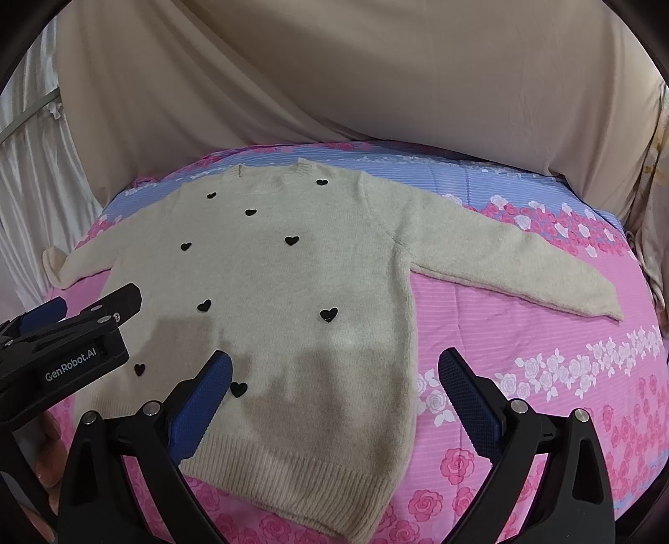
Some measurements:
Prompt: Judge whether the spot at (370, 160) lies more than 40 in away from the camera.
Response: No.

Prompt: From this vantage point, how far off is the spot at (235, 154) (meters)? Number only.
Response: 0.596

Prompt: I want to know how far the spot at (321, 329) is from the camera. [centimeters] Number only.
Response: 26.5

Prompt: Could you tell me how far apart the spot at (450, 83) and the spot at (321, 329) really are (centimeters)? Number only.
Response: 48.8

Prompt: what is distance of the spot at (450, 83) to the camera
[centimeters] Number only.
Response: 35.6

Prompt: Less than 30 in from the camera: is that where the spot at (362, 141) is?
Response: Yes.

